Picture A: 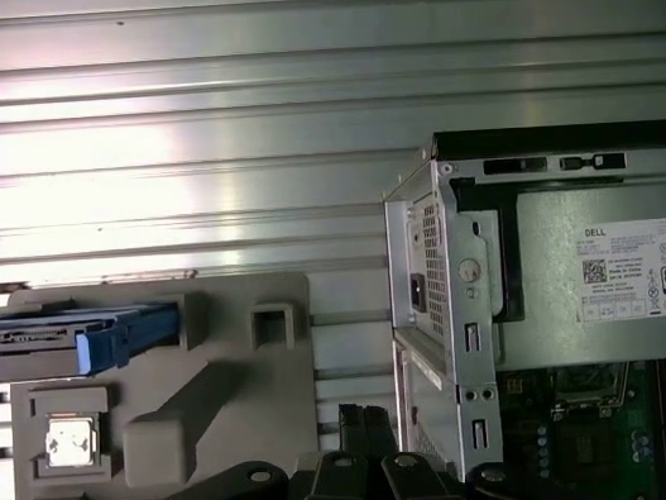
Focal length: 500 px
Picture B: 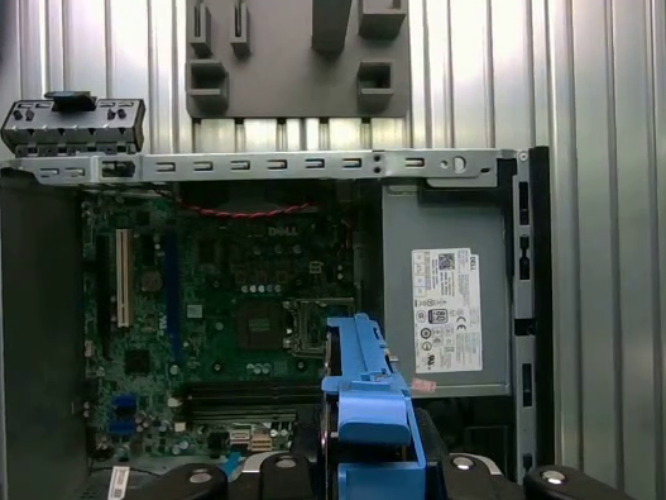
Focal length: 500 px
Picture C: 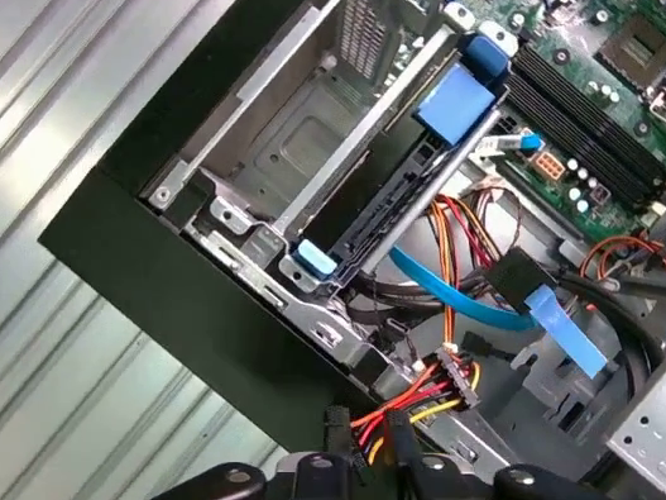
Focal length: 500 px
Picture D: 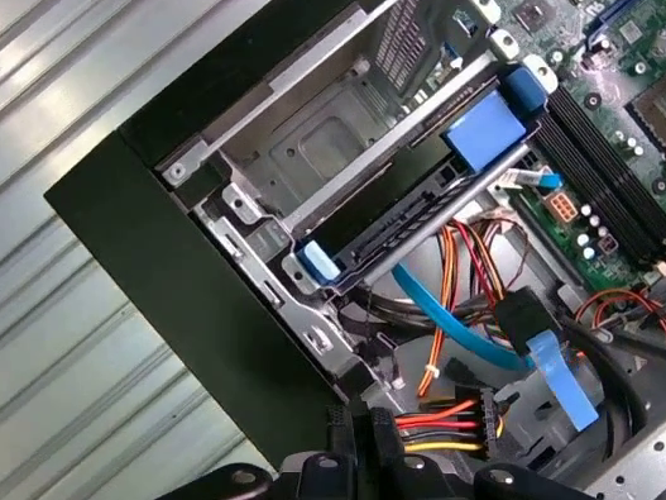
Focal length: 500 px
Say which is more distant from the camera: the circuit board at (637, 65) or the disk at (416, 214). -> The more distant is the circuit board.
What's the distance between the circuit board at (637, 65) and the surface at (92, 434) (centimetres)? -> About 45.4 centimeters.
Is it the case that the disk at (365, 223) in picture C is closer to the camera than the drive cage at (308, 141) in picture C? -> Yes.
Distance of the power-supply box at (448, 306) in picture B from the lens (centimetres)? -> Looks like 31.6 centimeters.
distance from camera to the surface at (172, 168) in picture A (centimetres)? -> That's 37.1 centimeters.
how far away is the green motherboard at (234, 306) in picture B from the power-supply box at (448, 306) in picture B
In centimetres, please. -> Best guess: 21.1 centimeters.
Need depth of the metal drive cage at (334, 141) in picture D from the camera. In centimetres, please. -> Somewhere near 34.6 centimeters.
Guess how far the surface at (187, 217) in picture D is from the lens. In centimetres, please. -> Roughly 17.7 centimeters from the viewpoint.
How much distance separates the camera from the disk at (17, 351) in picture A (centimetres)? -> Its depth is about 21.4 centimeters.
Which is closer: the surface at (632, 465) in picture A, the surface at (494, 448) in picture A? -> The surface at (494, 448) in picture A is closer.
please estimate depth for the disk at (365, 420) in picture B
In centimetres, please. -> Depth: 12.0 centimeters.
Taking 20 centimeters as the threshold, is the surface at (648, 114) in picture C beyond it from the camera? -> Yes.
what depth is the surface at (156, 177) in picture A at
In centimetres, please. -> Roughly 37.1 centimeters.
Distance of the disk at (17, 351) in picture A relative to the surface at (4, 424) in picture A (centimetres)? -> I'd say 20.3 centimeters.
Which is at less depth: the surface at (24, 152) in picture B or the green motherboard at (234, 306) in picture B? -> Looks like the surface at (24, 152) in picture B.
